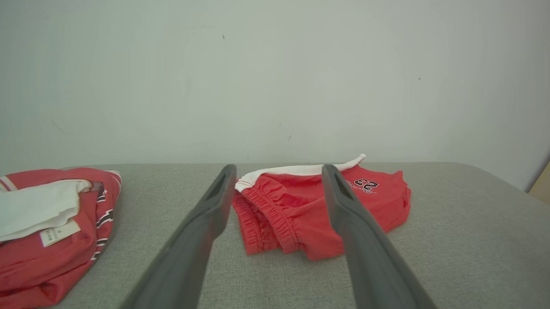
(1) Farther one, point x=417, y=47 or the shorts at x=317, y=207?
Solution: point x=417, y=47
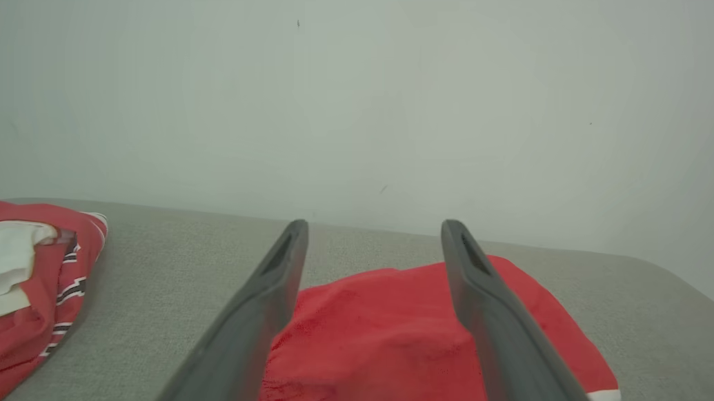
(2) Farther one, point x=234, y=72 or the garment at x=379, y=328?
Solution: point x=234, y=72
